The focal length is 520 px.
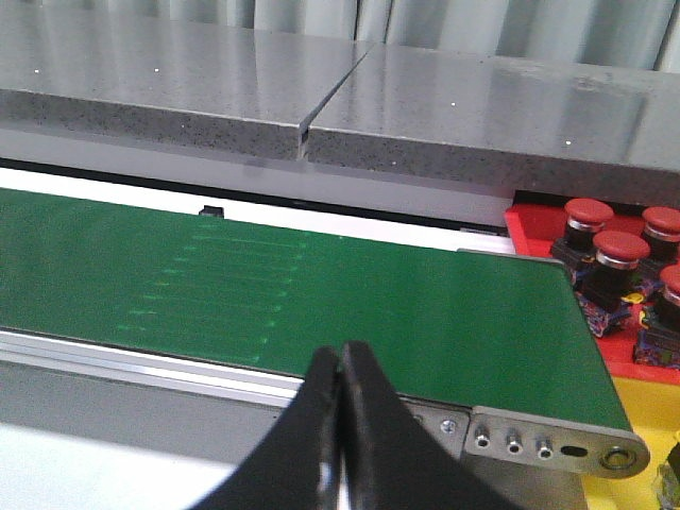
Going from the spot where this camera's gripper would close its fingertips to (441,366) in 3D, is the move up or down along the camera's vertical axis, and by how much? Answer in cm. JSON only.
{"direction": "down", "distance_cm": 3.2}

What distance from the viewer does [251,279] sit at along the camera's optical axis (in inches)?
12.88

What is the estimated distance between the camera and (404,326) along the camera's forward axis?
0.979 ft

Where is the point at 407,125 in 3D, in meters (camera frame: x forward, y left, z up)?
(0.555, -0.075, 0.124)

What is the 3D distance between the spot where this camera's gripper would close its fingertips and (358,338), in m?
0.172

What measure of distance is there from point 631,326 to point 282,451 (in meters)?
0.428

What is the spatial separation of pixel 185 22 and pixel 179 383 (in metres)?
0.972

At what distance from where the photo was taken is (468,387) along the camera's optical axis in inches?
10.25

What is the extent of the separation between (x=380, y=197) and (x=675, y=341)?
29.7cm

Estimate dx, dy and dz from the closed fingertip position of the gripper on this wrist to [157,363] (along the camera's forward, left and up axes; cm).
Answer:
(14.8, 9.3, -2.9)

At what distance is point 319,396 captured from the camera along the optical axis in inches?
3.51

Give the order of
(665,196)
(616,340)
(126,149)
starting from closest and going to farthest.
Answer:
1. (616,340)
2. (665,196)
3. (126,149)

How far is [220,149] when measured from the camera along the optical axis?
1.809 feet

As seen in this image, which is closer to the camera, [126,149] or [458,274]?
[458,274]

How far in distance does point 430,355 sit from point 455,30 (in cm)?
93.3

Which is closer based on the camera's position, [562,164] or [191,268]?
[191,268]

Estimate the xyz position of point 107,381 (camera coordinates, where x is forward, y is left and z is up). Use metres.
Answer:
(0.275, 0.119, -0.073)

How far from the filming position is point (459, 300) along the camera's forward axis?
0.325m

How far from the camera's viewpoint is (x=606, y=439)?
0.239 m

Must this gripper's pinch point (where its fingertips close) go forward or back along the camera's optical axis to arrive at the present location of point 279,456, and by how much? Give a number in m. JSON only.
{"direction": "back", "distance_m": 0.044}

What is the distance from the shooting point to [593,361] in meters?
0.286

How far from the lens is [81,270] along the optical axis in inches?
12.71

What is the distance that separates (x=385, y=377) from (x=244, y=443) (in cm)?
21.3

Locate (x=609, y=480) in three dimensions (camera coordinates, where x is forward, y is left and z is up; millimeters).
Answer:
(261, -135, -118)

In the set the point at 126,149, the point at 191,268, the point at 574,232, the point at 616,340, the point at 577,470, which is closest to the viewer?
the point at 577,470

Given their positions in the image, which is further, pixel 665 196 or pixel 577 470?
pixel 665 196

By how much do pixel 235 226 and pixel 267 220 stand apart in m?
0.166
